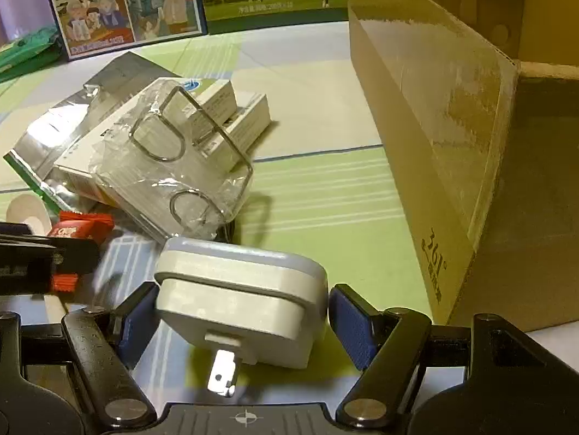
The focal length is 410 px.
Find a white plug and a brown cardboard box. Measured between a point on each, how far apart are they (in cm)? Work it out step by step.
White plug: pixel (247, 305), depth ~ 11.7 cm
Brown cardboard box: pixel (535, 154), depth ~ 9.5 cm
Gap across the image ~ 9.3 cm
Depth gap = 11.7 - 9.5 = 2.2 cm
Straight-line distance = sqrt(gap across the image**2 + depth gap**2) = sqrt(9.3**2 + 2.2**2) = 9.6 cm
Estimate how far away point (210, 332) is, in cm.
12.3
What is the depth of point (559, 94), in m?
0.08
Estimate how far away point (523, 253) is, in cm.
11.9
